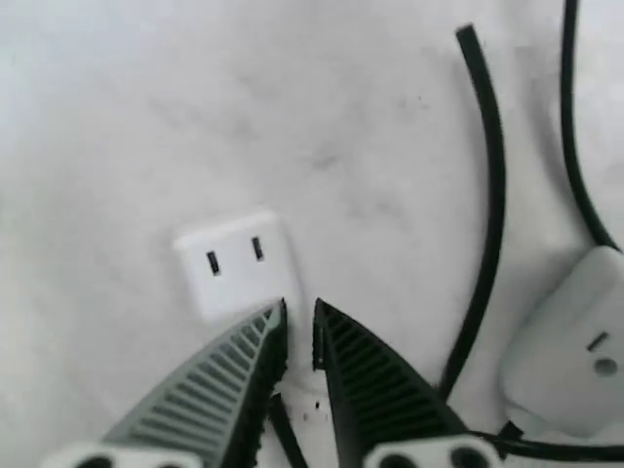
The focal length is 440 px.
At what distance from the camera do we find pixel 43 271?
130mm

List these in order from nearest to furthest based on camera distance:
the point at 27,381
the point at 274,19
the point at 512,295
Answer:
the point at 274,19
the point at 512,295
the point at 27,381

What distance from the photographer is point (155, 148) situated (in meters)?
0.115

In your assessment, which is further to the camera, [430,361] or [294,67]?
[430,361]

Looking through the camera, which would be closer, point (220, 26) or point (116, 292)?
point (220, 26)

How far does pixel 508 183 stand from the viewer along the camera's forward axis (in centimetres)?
11.1

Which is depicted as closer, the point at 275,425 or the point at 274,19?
the point at 274,19

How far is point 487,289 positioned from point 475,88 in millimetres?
54

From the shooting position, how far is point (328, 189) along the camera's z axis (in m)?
0.116

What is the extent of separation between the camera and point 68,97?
0.111 meters

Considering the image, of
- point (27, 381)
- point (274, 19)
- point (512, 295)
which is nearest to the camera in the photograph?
point (274, 19)

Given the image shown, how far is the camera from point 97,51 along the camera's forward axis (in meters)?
0.107

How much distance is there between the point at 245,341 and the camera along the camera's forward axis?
110mm

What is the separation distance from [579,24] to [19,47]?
12.9cm

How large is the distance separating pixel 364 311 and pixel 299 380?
0.103ft

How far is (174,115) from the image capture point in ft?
0.365

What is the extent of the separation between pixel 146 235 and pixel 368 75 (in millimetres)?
73

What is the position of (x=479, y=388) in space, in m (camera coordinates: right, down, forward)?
(0.052, 0.047, 0.132)

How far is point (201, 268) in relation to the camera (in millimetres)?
126

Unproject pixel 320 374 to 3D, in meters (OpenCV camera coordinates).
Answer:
(0.006, 0.045, 0.137)

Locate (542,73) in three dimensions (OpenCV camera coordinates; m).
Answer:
(0.055, -0.035, 0.102)

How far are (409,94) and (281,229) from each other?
0.155ft
